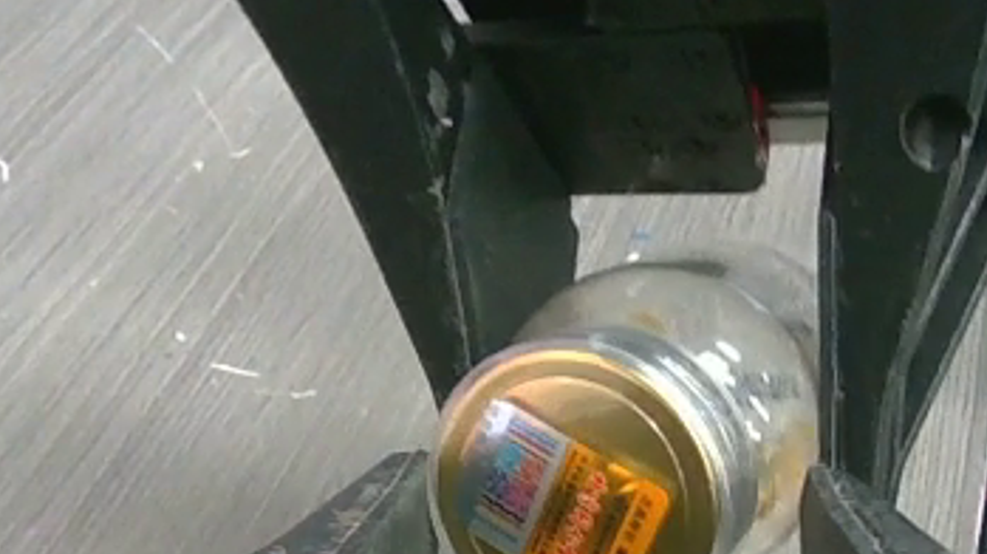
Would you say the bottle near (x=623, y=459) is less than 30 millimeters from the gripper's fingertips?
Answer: Yes.
